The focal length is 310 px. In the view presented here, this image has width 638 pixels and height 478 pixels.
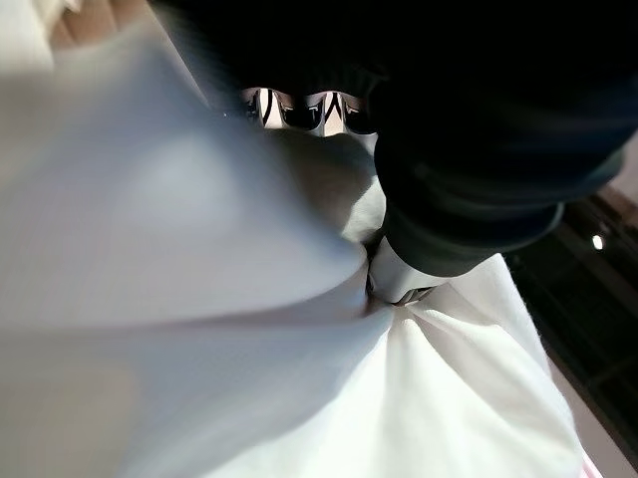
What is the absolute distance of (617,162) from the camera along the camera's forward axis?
49 millimetres

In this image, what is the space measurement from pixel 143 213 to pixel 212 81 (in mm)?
42

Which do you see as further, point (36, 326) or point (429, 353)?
point (429, 353)

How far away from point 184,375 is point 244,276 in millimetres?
34

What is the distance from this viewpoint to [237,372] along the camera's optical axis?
9.8 cm

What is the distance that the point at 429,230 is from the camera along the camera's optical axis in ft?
0.23

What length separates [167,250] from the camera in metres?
0.09

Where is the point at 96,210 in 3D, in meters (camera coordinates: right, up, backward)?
(-0.063, 0.013, -0.082)

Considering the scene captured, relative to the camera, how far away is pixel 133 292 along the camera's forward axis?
87mm

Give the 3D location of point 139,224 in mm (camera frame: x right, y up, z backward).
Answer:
(-54, 9, -87)

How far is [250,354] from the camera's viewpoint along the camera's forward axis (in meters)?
0.10

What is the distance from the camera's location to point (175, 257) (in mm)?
90

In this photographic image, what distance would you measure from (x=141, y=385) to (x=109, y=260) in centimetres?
3.6

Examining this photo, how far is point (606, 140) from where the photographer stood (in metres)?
0.04

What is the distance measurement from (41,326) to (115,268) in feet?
0.07

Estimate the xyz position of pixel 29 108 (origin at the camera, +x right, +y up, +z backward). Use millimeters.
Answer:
(-74, 37, -74)

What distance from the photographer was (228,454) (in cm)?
9.2

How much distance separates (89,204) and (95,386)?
47 millimetres

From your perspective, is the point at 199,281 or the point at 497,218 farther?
the point at 199,281

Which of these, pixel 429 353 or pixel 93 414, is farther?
pixel 429 353

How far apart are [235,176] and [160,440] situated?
0.257ft
